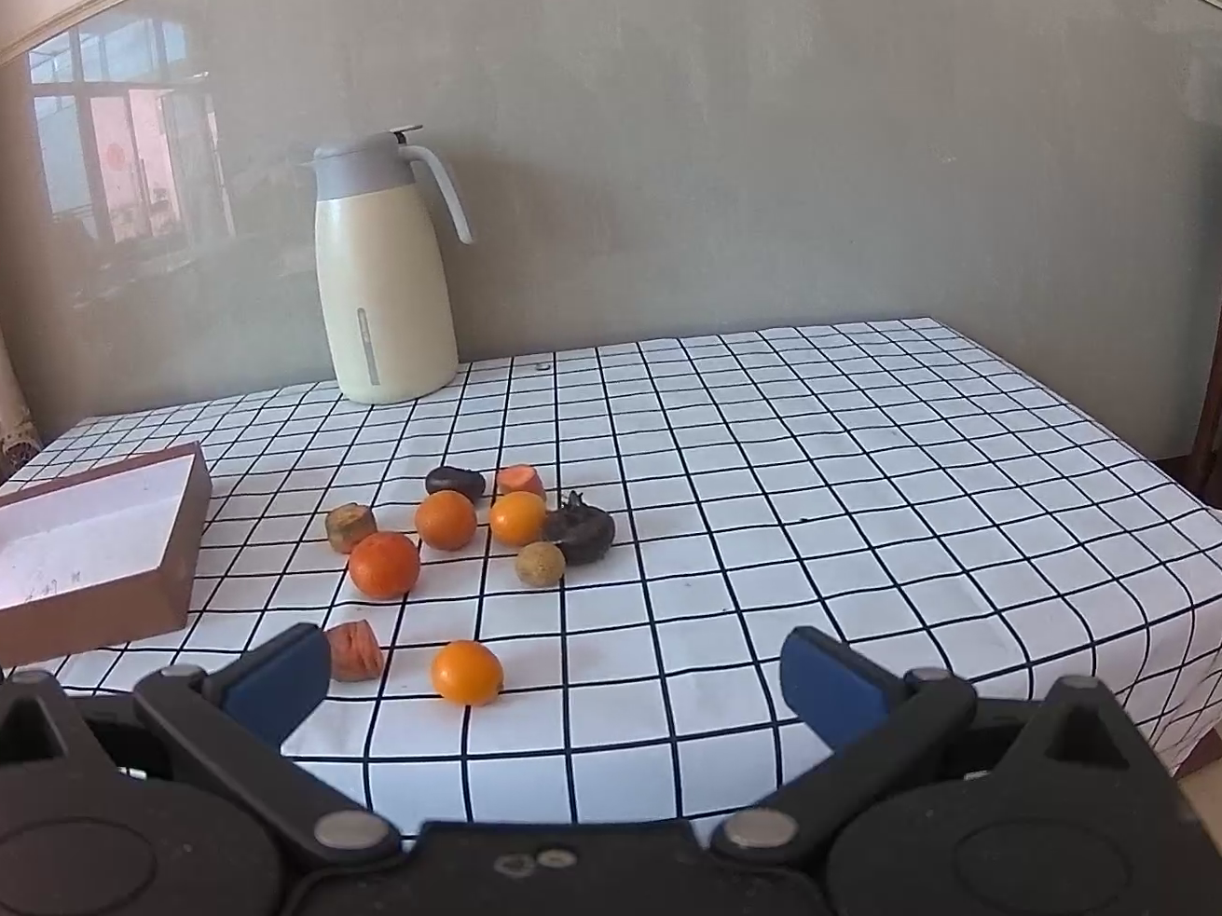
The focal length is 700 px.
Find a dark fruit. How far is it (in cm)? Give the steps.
Pixel: (583, 530)
Edge pixels: (558, 507), (603, 554)
Apparent size = sqrt((603 - 558)^2 + (554 - 507)^2) = 65 px
Physical size ≈ 3.9 cm
Distance from the camera = focal length * physical size / apparent size = 700 * 3.9 / 65 = 42.0 cm
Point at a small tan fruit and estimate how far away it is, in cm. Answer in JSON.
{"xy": [541, 564], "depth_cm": 38.7}
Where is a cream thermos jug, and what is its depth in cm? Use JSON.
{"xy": [386, 307], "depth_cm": 64.1}
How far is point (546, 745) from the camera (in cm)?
29.1
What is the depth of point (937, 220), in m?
0.716
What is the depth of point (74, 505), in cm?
51.1
